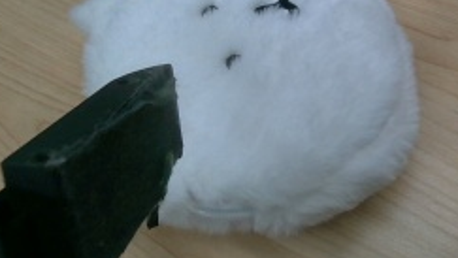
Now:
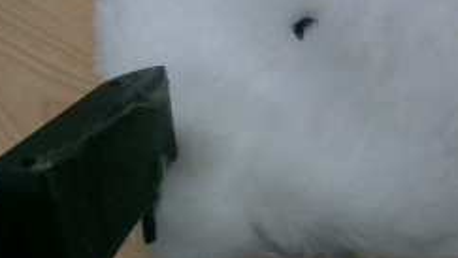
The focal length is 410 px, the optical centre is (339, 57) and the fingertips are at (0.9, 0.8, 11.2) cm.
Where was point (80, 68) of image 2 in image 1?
[67, 96]
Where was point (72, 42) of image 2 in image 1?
[62, 76]
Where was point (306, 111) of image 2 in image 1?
[228, 116]
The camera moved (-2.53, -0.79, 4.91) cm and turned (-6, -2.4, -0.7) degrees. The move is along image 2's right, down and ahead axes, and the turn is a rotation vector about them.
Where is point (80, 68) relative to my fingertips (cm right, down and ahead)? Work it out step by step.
Match in image 1: (67, 96)
Lens distortion: small
Without the rotation = (67, 96) rotated by (6, 2.4, 0.7) degrees = (92, 49)
Shift in y = 49 − 68 = -19 px
Pixels from centre = 49 − 57 = -8 px
Depth = (focal length × move down − pixels from centre × move ahead) / shift = (410 × (-0.79) − (-8) × 4.91) / (-19) = (-323.9 − (-39.28)) / (-19) = -284.62 / (-19) = 15.0 cm
Right of the camera = (x − centre x) × depth / focal length = (80 − 339) × 15.0 / 410 = -9.5 cm
Down from the camera = (y − centre y) × depth / focal length = (68 − 57) × 15.0 / 410 = 0.4 cm
From the fingertips = (right, down, depth) − fingertips = (-9.5, 0.4, 15.0) − (0.9, 0.8, 11.2) = (-10.4, -0.4, 3.8) cm
Between the fingers? no
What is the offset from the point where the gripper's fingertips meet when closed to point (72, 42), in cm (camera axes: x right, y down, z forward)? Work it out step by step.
Match in image 1: (62, 76)
Lens distortion: small, but the shift is too small to rely on once the turn is undone
Depth by eye ≈ 15.8 cm
Right of the camera = (x − centre x) × depth / focal length = (72 − 339) × 15.8 / 410 = -10.3 cm
Down from the camera = (y − centre y) × depth / focal length = (42 − 57) × 15.8 / 410 = -0.6 cm
From the fingertips = (right, down, depth) − fingertips = (-10.3, -0.6, 15.8) − (0.9, 0.8, 11.2) = (-11.2, -1.4, 4.6) cm
Between the fingers? no
